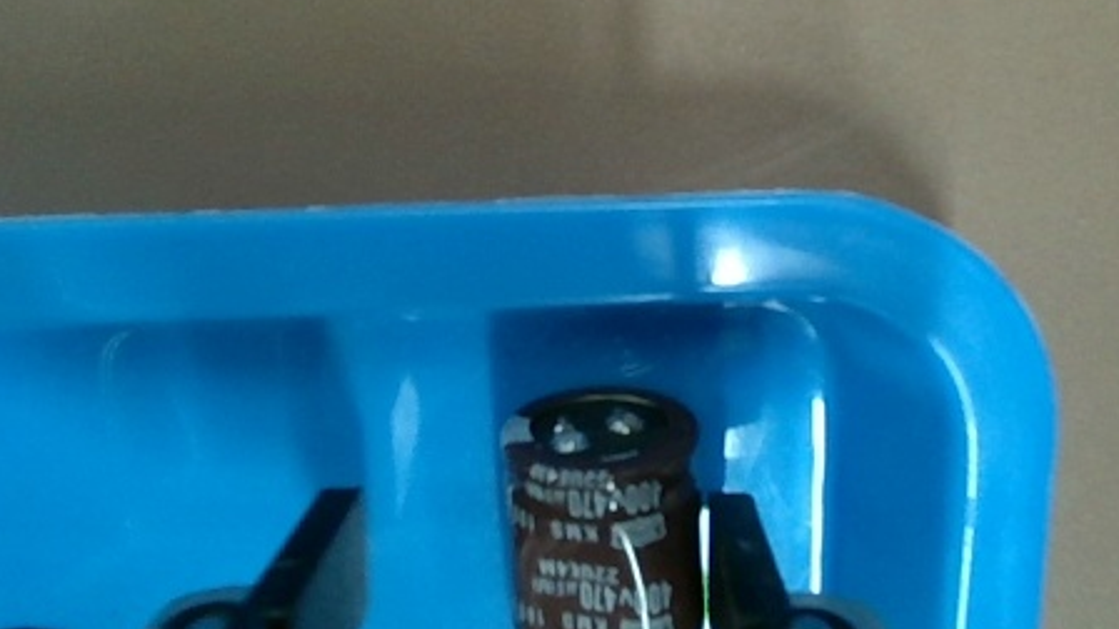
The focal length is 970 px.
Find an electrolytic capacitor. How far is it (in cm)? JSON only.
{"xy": [600, 562], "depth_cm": 13.8}
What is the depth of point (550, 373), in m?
0.16
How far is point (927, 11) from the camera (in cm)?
15.0
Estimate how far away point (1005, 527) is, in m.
0.13
